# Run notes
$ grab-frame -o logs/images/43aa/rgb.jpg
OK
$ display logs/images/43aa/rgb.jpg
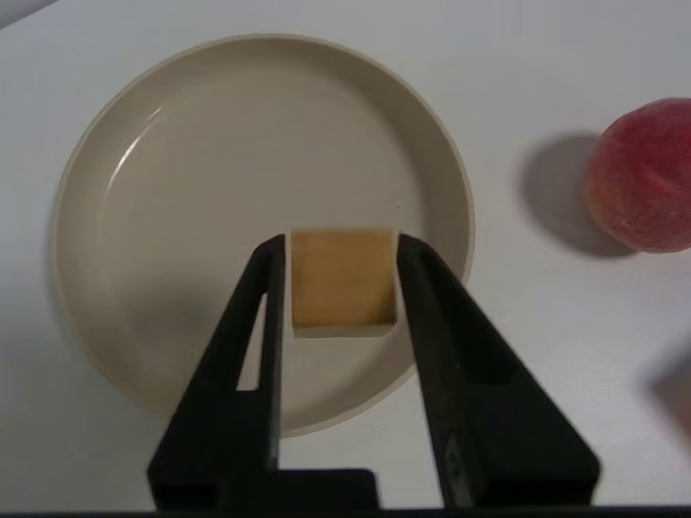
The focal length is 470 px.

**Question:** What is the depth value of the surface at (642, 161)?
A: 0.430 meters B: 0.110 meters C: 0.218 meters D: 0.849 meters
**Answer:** C: 0.218 meters

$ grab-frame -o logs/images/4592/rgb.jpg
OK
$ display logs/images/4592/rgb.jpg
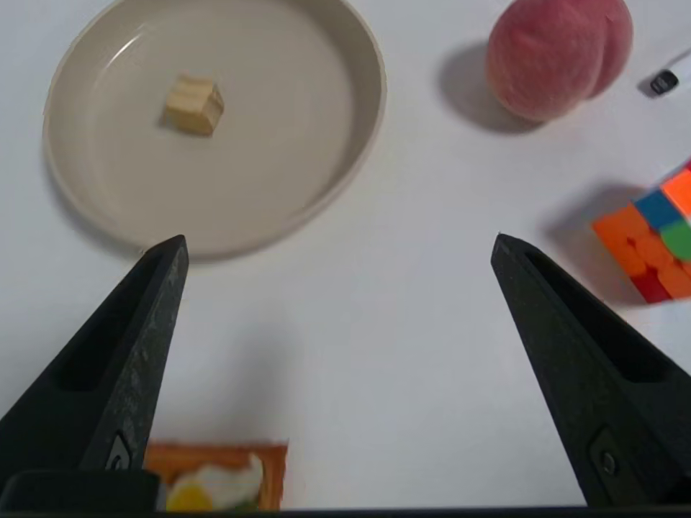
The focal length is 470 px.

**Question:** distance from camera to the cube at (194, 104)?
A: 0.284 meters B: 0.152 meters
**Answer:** A: 0.284 meters

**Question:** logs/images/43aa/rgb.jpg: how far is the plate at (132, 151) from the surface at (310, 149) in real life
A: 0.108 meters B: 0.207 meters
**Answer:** A: 0.108 meters

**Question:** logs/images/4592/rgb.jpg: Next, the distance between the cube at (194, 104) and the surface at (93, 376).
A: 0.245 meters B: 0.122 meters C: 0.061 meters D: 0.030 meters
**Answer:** A: 0.245 meters

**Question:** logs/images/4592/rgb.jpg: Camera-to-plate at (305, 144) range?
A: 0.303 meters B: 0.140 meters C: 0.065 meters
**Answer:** A: 0.303 meters

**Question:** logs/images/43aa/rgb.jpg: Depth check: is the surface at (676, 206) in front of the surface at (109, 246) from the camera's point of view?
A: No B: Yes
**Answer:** B: Yes

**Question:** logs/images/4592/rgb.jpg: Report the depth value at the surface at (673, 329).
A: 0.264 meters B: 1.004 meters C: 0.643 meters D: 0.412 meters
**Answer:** A: 0.264 meters

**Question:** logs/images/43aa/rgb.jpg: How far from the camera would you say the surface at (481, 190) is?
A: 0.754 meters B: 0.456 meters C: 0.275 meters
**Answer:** C: 0.275 meters

